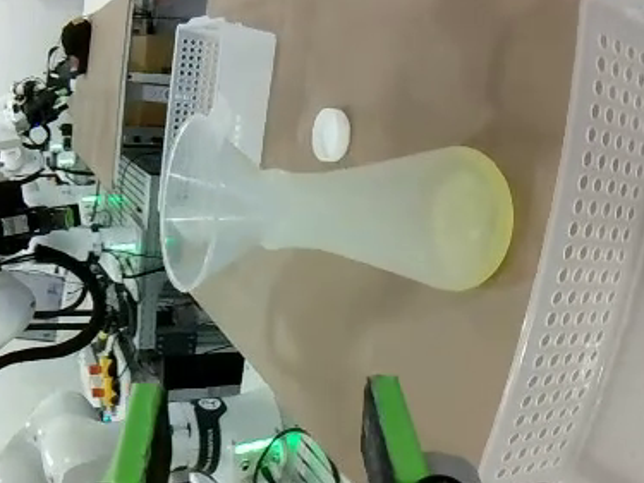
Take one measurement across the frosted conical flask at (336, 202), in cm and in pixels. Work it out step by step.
True size ~ 23.1 cm
Edges: (160, 202), (510, 202)
Apparent size = 510 - 160 = 350 px
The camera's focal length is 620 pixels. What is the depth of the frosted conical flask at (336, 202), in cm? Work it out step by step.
Depth = focal length * true size / apparent size = 620 * 23.1 / 350 = 40.9 cm
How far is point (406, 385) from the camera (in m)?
0.508
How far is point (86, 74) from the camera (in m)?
2.420
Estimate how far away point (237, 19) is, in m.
0.861
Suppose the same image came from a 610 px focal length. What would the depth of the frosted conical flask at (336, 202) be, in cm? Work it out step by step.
Depth = focal length * true size / apparent size = 610 * 23.1 / 350 = 40.3 cm
